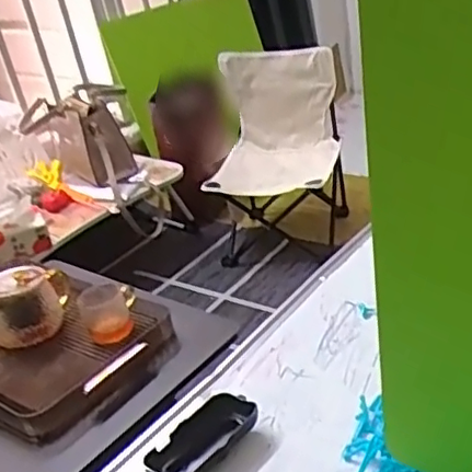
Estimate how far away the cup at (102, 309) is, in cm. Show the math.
Edges: (97, 284), (114, 343)
True size ≈ 8.4 cm
Apparent size = √((114 − 97)² + (343 − 284)²) = 61 px
Focal length ≈ 690 px
Depth = focal length × true size / apparent size = 690 × 8.4 / 61 = 95.0 cm
